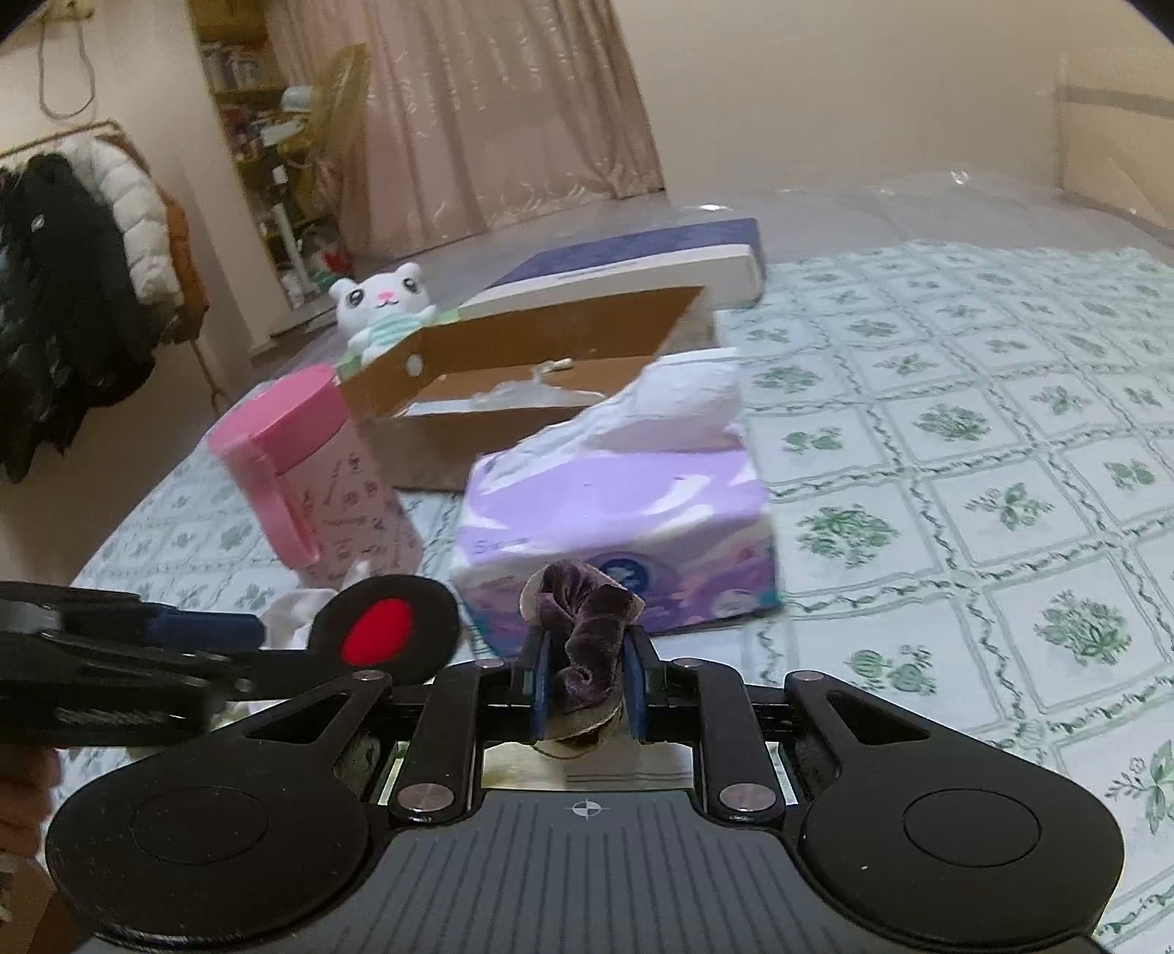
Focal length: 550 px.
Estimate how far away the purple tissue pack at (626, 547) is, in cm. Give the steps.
Real size: about 13.3 cm
Opposite edges: (451, 560), (773, 537)
Apparent size = sqrt((773 - 451)^2 + (560 - 537)^2) = 323 px
Depth = focal length * real size / apparent size = 550 * 13.3 / 323 = 22.6 cm
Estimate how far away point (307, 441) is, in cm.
26.8
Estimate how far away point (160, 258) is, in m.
0.87
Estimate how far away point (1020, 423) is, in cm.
27.4
